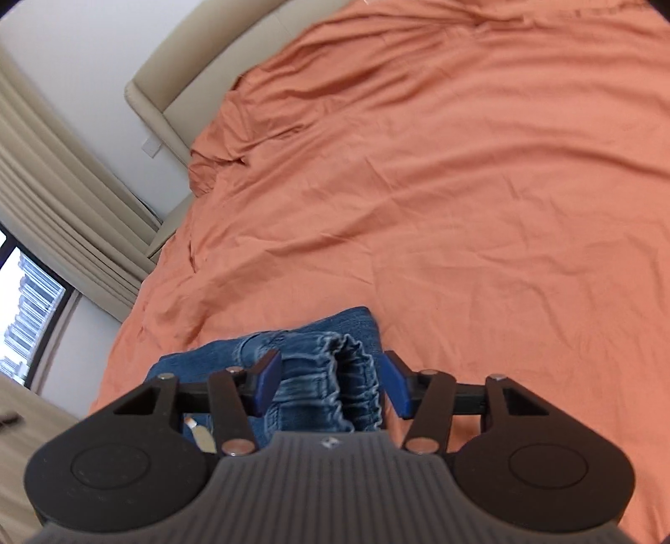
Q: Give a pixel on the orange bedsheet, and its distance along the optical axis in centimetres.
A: <482, 188>, 25 cm
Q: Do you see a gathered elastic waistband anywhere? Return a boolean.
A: True
